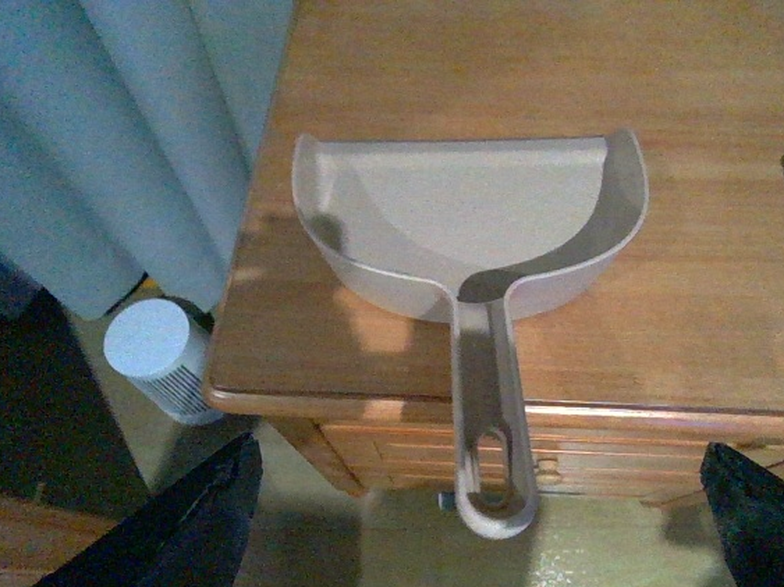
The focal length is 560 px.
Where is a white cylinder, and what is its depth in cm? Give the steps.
Location: (160, 355)
Endpoints: (145, 396), (201, 327)
Span in the image = √((201 - 145)² + (396 - 327)²) = 89 px
Actual span ≈ 11.7 cm
Depth = focal length × actual span / span in the image = 560 × 11.7 / 89 = 73.6 cm
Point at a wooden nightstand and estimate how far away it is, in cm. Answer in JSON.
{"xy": [738, 320], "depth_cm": 34.3}
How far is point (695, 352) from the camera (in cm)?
33.4
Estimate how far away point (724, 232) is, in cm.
37.1
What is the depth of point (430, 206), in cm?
38.9
